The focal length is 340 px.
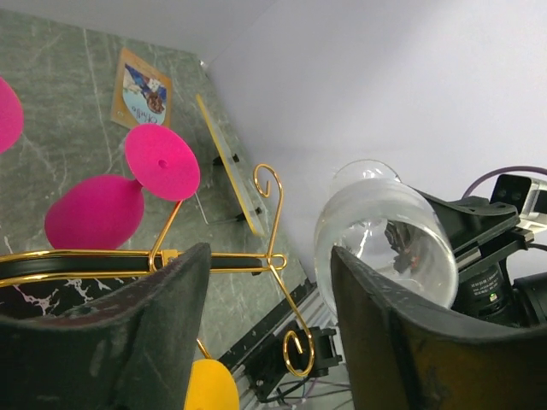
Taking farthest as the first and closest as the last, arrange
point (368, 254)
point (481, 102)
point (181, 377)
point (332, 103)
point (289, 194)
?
point (289, 194) > point (332, 103) > point (481, 102) > point (368, 254) > point (181, 377)

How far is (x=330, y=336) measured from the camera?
1.915 feet

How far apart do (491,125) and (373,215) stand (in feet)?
2.143

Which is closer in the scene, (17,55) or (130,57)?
(17,55)

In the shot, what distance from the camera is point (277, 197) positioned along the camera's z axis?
3.140 feet

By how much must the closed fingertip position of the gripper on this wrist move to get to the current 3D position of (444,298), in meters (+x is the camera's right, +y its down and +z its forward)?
(0.085, 0.027, 0.018)

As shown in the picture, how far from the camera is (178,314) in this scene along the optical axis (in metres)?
0.097

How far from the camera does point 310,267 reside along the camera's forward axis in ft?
3.096

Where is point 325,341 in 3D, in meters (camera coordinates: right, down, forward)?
(0.090, 0.230, 0.572)

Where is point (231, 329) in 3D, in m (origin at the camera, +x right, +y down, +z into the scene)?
(-0.081, 0.238, 0.652)

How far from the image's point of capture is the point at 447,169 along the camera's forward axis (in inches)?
28.61

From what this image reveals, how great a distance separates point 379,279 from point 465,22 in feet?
2.507

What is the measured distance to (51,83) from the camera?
1.872ft

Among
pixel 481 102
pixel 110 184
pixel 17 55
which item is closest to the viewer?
pixel 110 184

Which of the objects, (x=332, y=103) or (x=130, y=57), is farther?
(x=332, y=103)

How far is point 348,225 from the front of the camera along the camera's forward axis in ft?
0.584

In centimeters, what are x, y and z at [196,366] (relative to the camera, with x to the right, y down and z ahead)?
(-5.8, 12.0, 25.1)

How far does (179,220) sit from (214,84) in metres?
0.511

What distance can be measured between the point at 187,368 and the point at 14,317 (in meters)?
0.403

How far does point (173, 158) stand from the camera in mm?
304

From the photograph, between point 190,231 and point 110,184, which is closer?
point 110,184

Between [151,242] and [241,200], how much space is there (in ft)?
0.579

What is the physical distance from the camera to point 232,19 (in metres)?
0.848

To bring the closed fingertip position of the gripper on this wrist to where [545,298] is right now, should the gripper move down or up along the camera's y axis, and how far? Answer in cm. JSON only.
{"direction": "down", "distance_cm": 6.7}

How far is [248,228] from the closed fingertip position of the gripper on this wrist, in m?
0.670

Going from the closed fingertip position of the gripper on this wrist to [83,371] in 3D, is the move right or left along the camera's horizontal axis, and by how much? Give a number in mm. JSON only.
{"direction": "left", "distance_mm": 32}

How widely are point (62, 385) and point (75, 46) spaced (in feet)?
2.505
